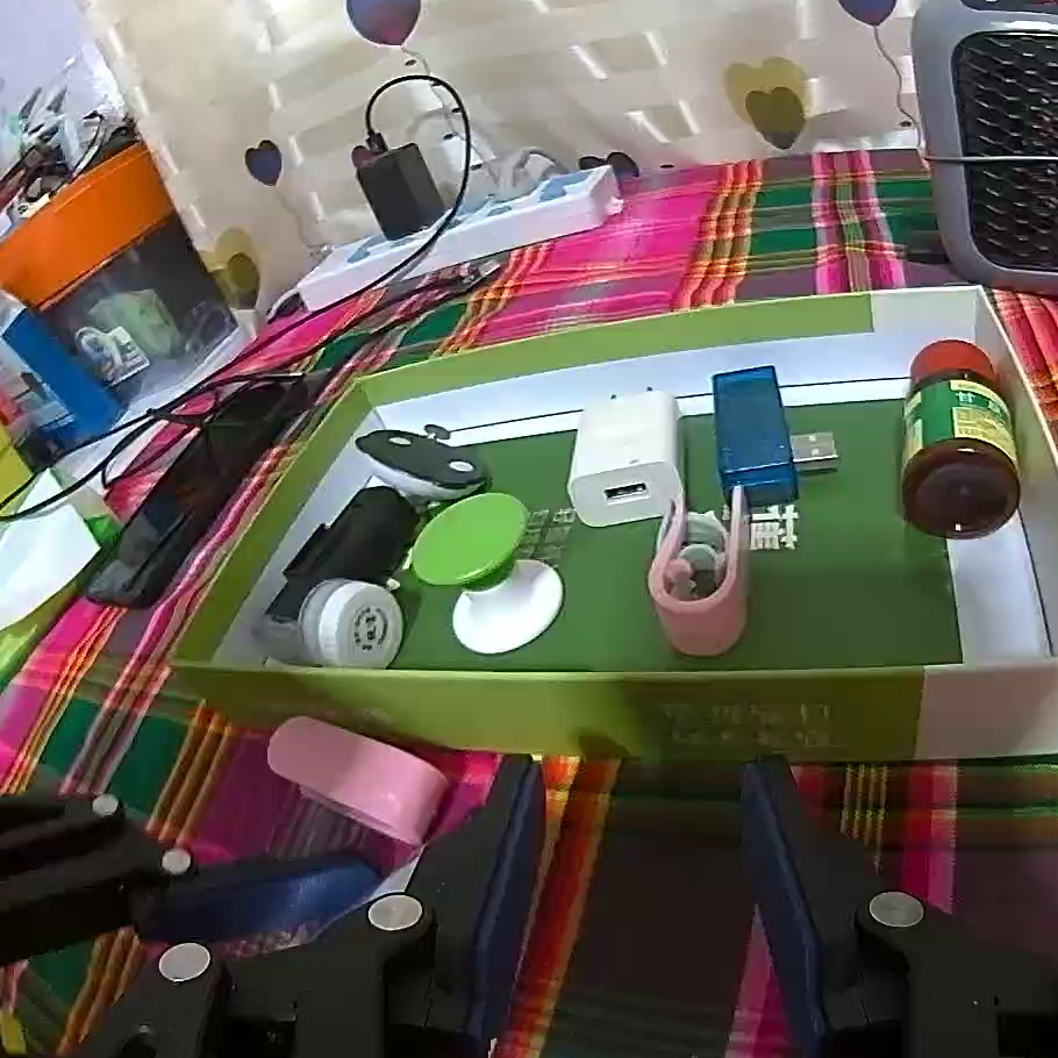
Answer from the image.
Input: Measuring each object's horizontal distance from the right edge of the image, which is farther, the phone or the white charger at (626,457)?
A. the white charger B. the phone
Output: B.
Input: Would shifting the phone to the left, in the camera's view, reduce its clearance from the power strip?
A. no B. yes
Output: A.
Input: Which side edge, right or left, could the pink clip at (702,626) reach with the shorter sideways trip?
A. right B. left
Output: A.
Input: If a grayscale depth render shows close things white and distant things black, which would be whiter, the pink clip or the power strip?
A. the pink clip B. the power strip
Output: A.
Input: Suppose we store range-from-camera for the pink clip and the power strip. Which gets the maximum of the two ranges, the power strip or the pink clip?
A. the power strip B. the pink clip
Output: A.
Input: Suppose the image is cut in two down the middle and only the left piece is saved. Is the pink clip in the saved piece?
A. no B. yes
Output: A.
